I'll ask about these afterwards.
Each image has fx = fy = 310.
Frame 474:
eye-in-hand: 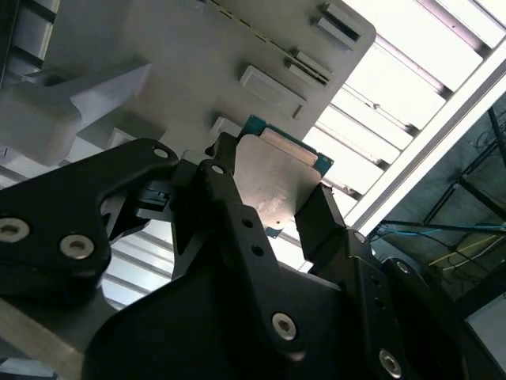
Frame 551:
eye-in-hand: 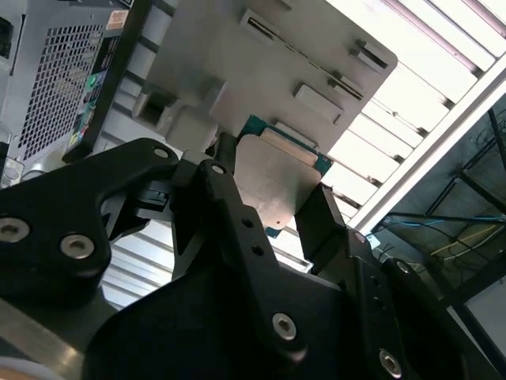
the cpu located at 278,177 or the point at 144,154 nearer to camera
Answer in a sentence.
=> Out of the cpu located at 278,177 and the point at 144,154, closest to the camera is the point at 144,154.
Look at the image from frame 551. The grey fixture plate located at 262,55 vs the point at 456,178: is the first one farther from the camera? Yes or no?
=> No.
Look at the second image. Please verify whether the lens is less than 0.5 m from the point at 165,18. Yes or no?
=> Yes.
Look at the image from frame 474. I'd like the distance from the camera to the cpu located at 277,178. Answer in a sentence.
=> Seen from the camera, the cpu located at 277,178 lies at a depth of 0.142 m.
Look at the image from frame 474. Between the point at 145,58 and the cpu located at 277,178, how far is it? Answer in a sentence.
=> The distance separating the cpu located at 277,178 and the point at 145,58 is roughly 0.176 m.
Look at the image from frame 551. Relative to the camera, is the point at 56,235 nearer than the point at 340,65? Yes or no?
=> Yes.
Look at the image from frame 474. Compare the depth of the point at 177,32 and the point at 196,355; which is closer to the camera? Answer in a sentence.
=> Of the point at 177,32 and the point at 196,355, the one in front from the camera's view is the point at 196,355.
